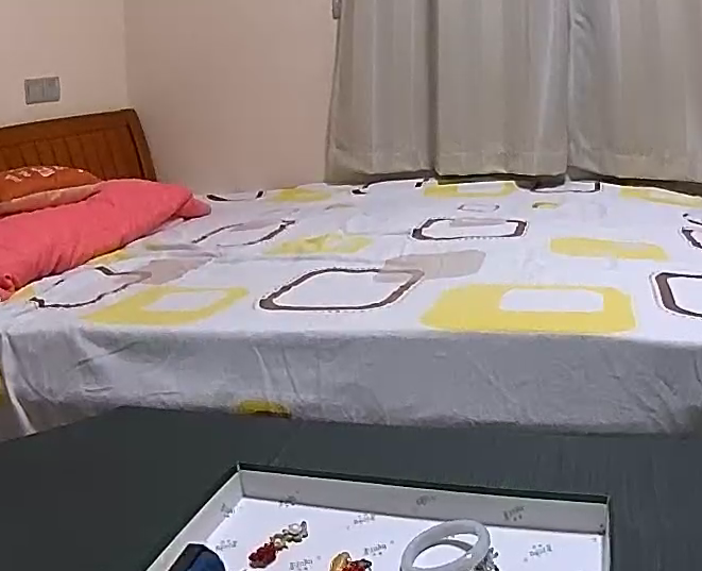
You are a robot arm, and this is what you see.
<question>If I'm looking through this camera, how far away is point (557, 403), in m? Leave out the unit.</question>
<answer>0.684</answer>
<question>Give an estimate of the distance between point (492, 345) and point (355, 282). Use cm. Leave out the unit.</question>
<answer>35.6</answer>
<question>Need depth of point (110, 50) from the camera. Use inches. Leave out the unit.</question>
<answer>93.3</answer>
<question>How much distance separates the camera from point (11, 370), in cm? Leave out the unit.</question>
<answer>99.3</answer>
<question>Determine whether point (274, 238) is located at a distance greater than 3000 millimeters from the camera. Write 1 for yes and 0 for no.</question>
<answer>0</answer>
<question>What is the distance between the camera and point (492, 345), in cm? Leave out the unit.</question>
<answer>71.5</answer>
